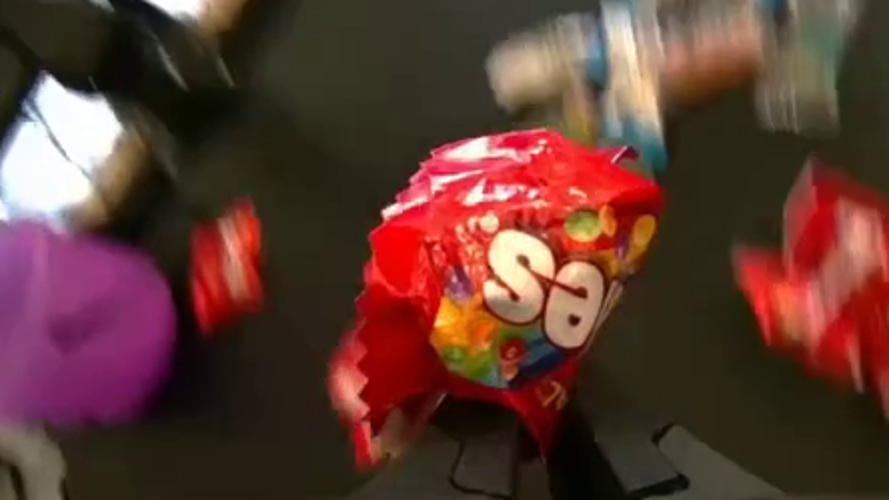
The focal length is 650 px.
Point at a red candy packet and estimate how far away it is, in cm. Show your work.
Pixel: (513, 237)
Opposite edges: (374, 251), (577, 355)
Size in pixels = √((577 - 374)² + (355 - 251)²) = 228 px
Real size ≈ 3.1 cm
Distance from the camera = focal length · real size / size in pixels = 650 · 3.1 / 228 = 8.8 cm
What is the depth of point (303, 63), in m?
0.582
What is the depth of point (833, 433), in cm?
27.9
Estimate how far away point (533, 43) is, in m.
0.420
